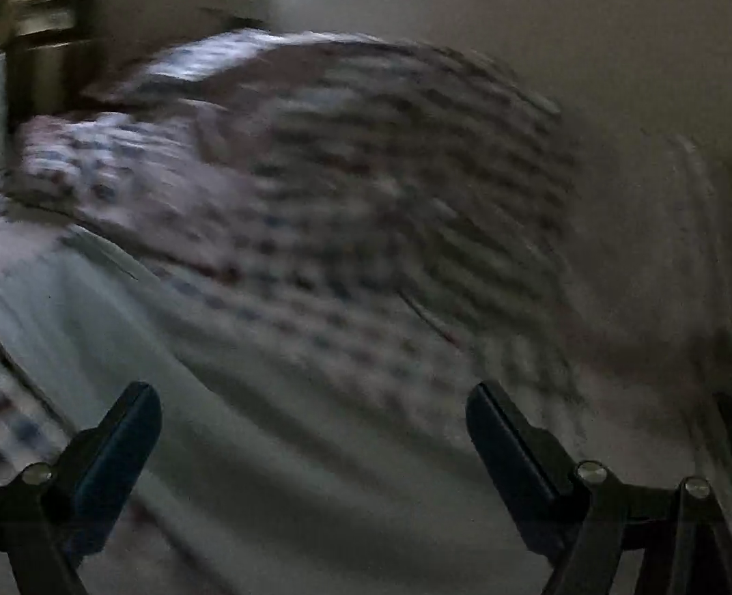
**Which one is more distant from the lens: the spot at pixel (332, 142) or the pale grey-green garment near (324, 478)?
(A) the spot at pixel (332, 142) (B) the pale grey-green garment near (324, 478)**
A

**Which one is more distant from the lens: the heaped checked quilt near (324, 164) or the spot at pixel (393, 542)?
(A) the heaped checked quilt near (324, 164) (B) the spot at pixel (393, 542)**
A

**Which one is more distant from the lens: the spot at pixel (412, 492) or the spot at pixel (261, 358)?
(A) the spot at pixel (412, 492) (B) the spot at pixel (261, 358)**
B

**Which one is more distant from the lens: the spot at pixel (239, 106) or the spot at pixel (672, 211)?
(A) the spot at pixel (672, 211) (B) the spot at pixel (239, 106)**
B

**How far away does the spot at pixel (104, 288) sit from the point where this was shot?
(A) 93.1 cm (B) 23.1 cm (C) 46.3 cm**
C

**The heaped checked quilt near (324, 164) to the pale grey-green garment near (324, 478), how far?
(A) 84.7 cm (B) 47.6 cm**
B

**Distance, the spot at pixel (412, 492) to the spot at pixel (104, 288)?
(A) 77.5 cm (B) 138.5 cm (C) 43.3 cm**
C

